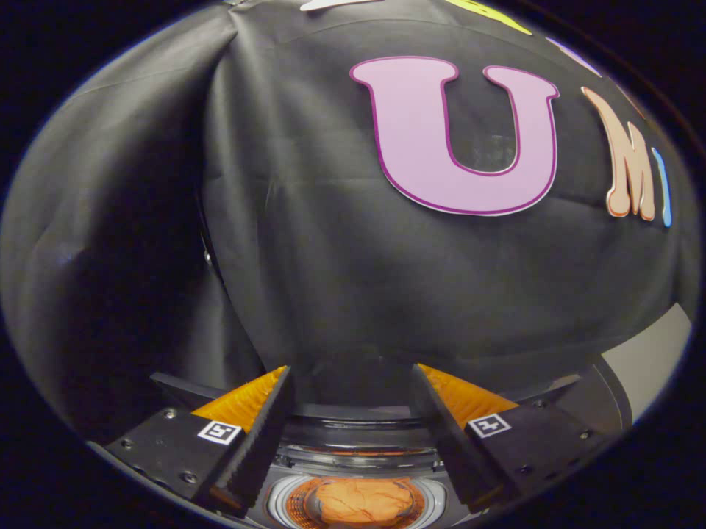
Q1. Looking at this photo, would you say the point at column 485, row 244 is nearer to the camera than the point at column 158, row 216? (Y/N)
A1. N

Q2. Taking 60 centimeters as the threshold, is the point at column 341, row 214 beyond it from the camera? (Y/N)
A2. N

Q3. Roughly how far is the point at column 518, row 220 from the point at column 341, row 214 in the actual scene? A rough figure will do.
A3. 27 centimeters

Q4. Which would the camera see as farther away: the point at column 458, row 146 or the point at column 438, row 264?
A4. the point at column 438, row 264

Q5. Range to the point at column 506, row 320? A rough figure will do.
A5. 36 centimeters

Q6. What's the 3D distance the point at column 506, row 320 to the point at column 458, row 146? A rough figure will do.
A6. 34 centimeters

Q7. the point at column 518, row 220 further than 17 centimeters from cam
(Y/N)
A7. Y

